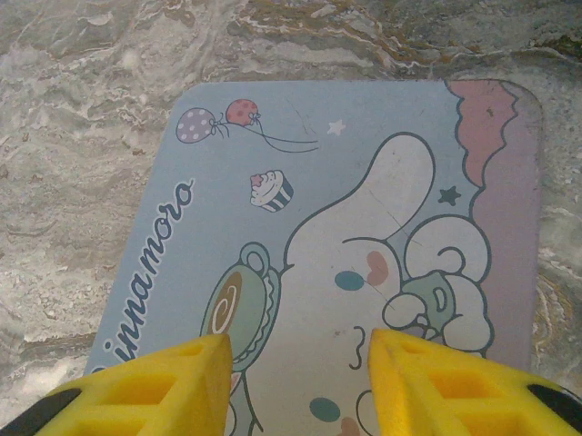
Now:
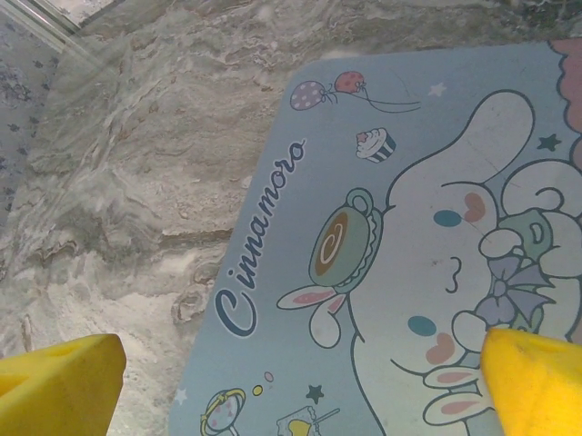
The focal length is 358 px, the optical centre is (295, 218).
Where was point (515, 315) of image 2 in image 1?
hidden
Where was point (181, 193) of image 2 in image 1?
[45, 284]
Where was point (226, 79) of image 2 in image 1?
[91, 139]
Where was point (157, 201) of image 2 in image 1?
[15, 296]
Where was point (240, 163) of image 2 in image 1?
[114, 244]
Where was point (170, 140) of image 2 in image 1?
[26, 215]
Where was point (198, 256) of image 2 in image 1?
[72, 368]
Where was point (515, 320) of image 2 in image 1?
hidden
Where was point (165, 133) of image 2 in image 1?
[20, 206]
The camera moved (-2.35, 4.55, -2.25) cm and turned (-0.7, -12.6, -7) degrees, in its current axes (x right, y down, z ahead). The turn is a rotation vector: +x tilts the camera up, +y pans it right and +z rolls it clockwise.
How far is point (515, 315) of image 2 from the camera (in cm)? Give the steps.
In image 1: hidden, so can't triangulate
Depth by eye ~ 15.9 cm
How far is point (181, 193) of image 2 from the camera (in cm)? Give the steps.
In image 1: (45, 284)
Lens distortion: small
Corrected for the turn = (45, 284) rotated by (0.7, 12.6, 7) degrees = (143, 249)
Shift in y = 249 - 193 = 56 px
Pixels from centre = 249 - 218 = 31 px
Depth = (focal length * move down - pixels from centre * move ahead) / shift = (358 * 4.55 - 31 * (-2.25)) / 56 = (1628.9 - (-69.75)) / 56 = 1698.65 / 56 = 30.3 cm
